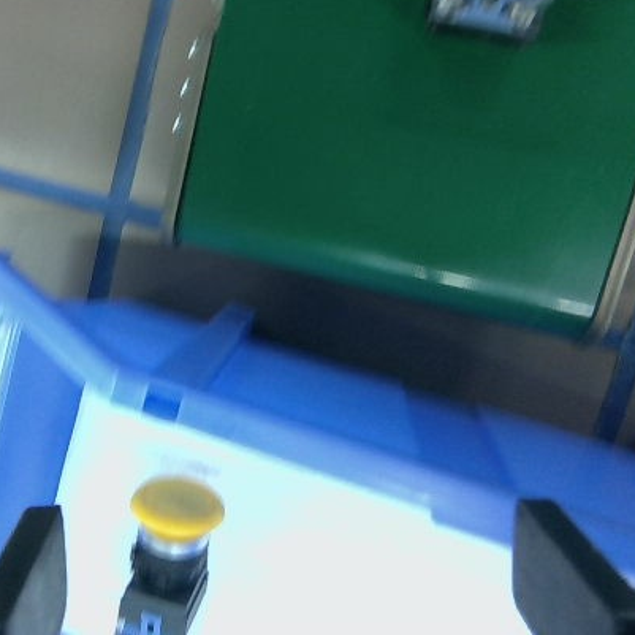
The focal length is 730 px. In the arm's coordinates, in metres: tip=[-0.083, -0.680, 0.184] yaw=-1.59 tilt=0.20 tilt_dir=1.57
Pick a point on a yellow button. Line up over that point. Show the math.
Yellow button: at (178, 509)
Where the gripper would land: (306, 428)
Error right in the picture ~ -0.062 m
Error up in the picture ~ -0.067 m
Picture right, in the arm's axes = (cos(yaw), sin(yaw)) = (cos(-1.59), sin(-1.59)) = (-0.019, -1.000)
Picture up, in the arm's axes = (-sin(yaw), cos(yaw)) = (1.000, -0.019)
Move = error right * picture right + error up * picture up = -0.062 * (-0.019, -1.000) + (-0.067) * (1.000, -0.019) = (-0.066, 0.063) m
Goal = tip + move = (-0.083, -0.680) + (-0.066, 0.063) = (-0.149, -0.617) m
Distance to move = sqrt((-0.066)**2 + 0.063**2) = 0.091 m
Already lined up (within 0.02 m)? 0.091 >= 0.02, so no
